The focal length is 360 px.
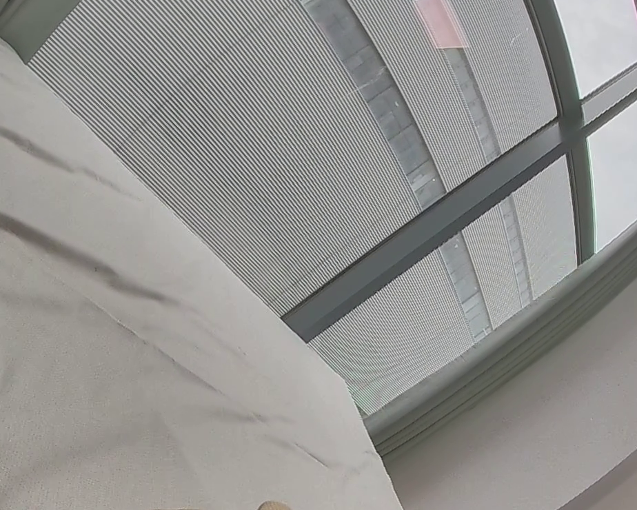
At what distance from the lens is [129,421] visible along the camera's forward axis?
31.2 cm

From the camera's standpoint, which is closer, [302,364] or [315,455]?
[315,455]

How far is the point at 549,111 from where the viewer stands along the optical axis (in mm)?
1552

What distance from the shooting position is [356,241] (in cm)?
152.1

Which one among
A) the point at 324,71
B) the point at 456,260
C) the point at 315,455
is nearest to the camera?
the point at 315,455

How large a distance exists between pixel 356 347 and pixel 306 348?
0.336 meters

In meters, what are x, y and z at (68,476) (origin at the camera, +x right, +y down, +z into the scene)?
(-0.202, 0.168, 0.206)

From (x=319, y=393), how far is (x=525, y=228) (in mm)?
1314

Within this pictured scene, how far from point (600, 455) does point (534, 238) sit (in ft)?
3.847

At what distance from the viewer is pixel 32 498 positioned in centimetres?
16.6

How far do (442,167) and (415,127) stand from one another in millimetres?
221

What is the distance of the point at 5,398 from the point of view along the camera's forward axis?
206mm

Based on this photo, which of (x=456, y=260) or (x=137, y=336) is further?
(x=456, y=260)

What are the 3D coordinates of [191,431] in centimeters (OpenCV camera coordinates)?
(-15.8, 21.5, 38.7)

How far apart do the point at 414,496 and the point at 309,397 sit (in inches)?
52.28

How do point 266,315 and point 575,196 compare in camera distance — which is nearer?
point 266,315

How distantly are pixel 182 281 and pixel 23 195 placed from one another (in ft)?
1.166

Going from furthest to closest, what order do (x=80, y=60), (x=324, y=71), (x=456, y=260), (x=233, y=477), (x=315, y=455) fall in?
(x=456, y=260) > (x=324, y=71) > (x=80, y=60) > (x=315, y=455) > (x=233, y=477)

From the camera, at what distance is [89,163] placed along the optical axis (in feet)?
2.297

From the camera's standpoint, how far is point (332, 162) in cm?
134.1

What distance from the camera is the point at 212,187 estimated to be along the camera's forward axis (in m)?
1.215

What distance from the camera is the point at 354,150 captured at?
1351 mm

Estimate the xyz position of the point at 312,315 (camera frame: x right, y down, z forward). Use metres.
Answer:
(-0.023, 0.251, 1.478)
